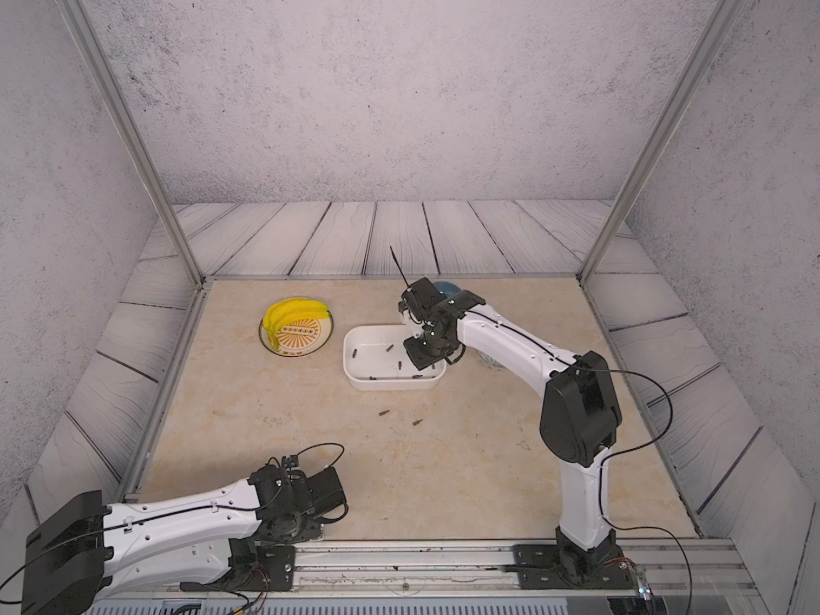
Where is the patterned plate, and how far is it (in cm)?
(296, 338), 108.3 cm
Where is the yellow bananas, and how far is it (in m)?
(279, 313), 1.075 m
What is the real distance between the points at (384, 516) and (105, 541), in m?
0.51
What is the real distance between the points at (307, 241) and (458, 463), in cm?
70.3
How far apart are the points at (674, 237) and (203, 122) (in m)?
1.08
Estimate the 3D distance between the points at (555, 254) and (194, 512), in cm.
112.3
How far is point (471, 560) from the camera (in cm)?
76.0
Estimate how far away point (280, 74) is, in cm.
84.7
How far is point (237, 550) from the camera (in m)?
0.64
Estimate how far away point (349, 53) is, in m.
0.82
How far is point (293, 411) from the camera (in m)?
0.96
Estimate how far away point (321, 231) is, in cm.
114.6
